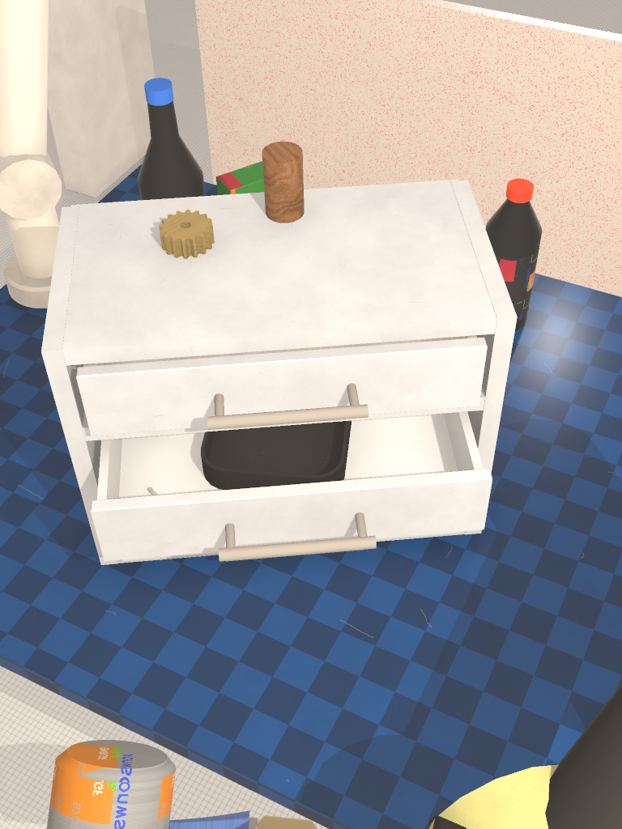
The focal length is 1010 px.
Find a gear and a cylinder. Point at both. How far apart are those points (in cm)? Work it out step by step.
Gear: pixel (186, 234), depth ≈ 89.3 cm
Cylinder: pixel (283, 181), depth ≈ 90.4 cm
Gap across the image ≈ 9.8 cm
Depth gap = 90.4 − 89.3 = 1.1 cm
Straight-line distance = √(gap across the image² + depth gap²) = √(9.8² + 1.1²) = 9.9 cm
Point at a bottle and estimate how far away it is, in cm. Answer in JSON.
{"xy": [517, 244], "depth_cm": 116.5}
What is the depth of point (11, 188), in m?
1.182
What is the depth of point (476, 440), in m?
0.952
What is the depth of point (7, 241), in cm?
253.5
